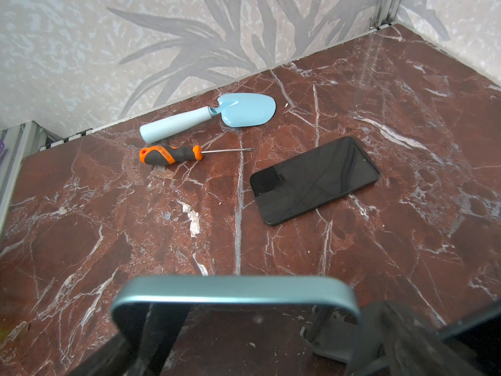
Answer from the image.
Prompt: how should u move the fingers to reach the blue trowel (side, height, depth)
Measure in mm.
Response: left by 38 / up by 48 / forward by 271

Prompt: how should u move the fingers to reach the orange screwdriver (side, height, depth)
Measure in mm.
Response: left by 137 / up by 2 / forward by 205

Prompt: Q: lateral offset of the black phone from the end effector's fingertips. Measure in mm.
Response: right by 50

